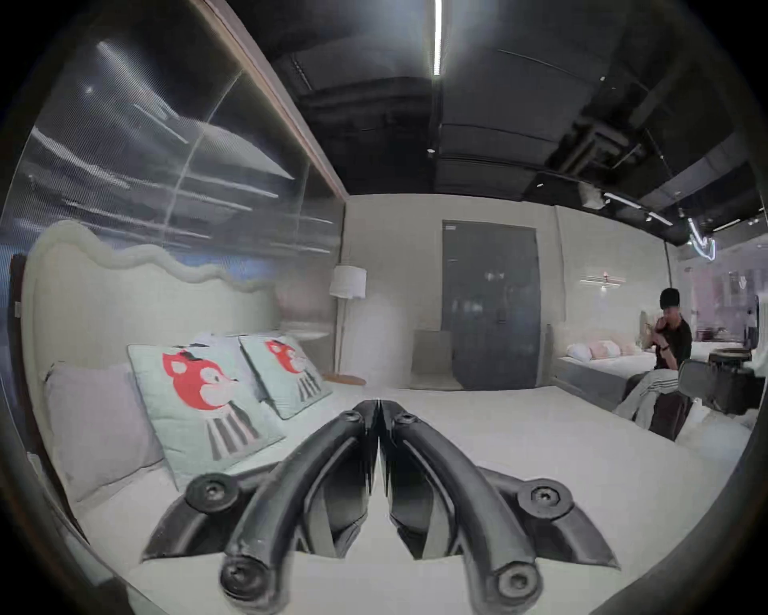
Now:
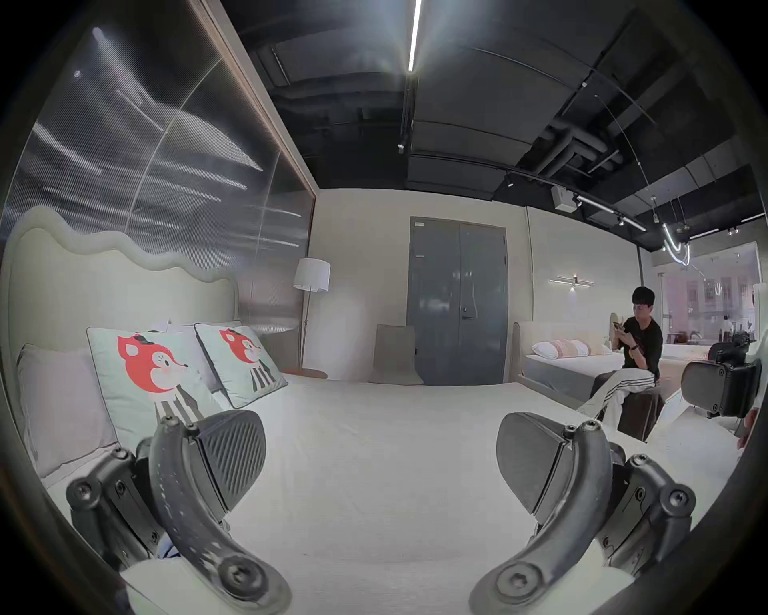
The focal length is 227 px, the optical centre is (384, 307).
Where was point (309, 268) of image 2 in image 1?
[344, 276]
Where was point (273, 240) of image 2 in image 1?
[307, 248]
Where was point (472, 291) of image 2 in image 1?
[505, 294]
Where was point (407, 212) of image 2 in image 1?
[438, 216]
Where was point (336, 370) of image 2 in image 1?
[373, 375]
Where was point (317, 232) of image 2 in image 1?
[349, 238]
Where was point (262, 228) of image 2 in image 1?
[295, 236]
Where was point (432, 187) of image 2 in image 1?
[461, 190]
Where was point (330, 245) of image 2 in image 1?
[362, 250]
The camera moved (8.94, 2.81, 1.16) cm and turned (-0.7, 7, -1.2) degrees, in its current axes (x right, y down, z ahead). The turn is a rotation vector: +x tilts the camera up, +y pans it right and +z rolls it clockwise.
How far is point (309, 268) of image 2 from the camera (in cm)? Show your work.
In image 1: (344, 276)
Lens distortion: small
With the camera's turn undone = (344, 276) rotated by (0.7, -7, 1.2) degrees = (315, 271)
Shift in x = 315 − 309 = 6 px, too small to triangulate
Depth by eye ≈ 216.4 cm
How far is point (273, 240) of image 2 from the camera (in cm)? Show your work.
In image 1: (307, 248)
Lens distortion: too large to triangulate
Depth by eye ≈ 202.6 cm
